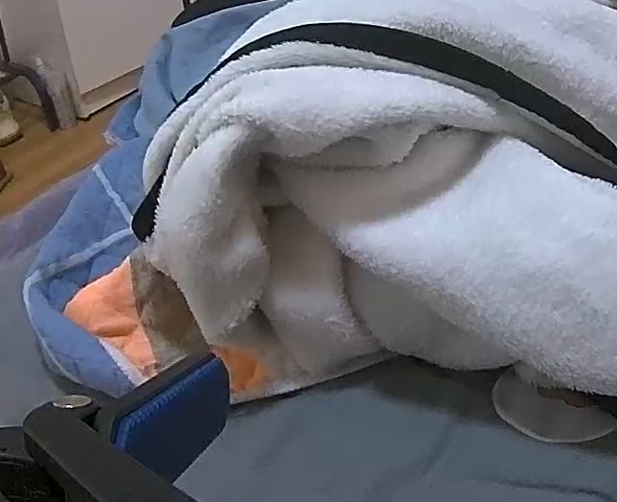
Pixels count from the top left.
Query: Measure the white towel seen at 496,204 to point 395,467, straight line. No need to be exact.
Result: 0.12 metres
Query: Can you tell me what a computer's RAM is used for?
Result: RAM temporarily holds the data and programs a computer is currently using.
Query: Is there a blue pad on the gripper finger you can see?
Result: Yes, the gripper finger has a blue pad on it.
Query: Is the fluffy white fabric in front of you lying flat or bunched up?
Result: Bunched up and rumpled
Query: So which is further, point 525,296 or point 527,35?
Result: point 527,35
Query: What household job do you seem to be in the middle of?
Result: Handling or tidying bedding
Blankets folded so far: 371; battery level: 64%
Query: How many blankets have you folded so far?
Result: I have folded 371 blankets so far.
